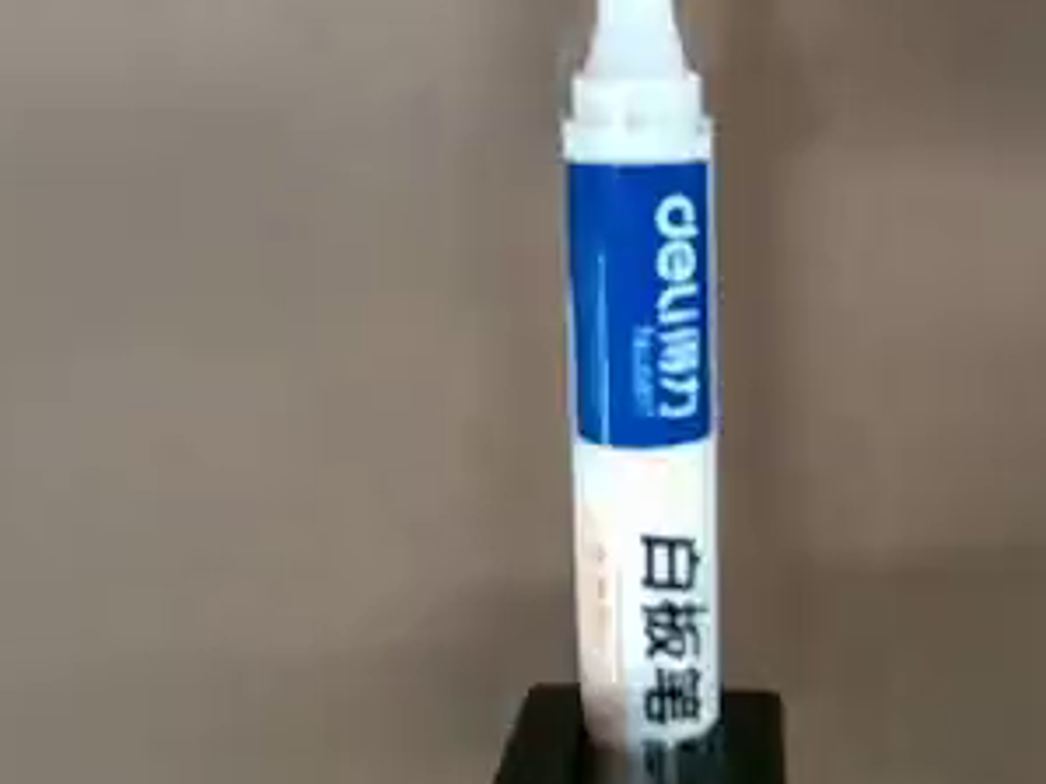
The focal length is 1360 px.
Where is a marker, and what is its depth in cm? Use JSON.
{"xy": [634, 138], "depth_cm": 12.2}
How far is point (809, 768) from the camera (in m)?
0.17
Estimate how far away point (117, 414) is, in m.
0.16
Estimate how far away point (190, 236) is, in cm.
15.6
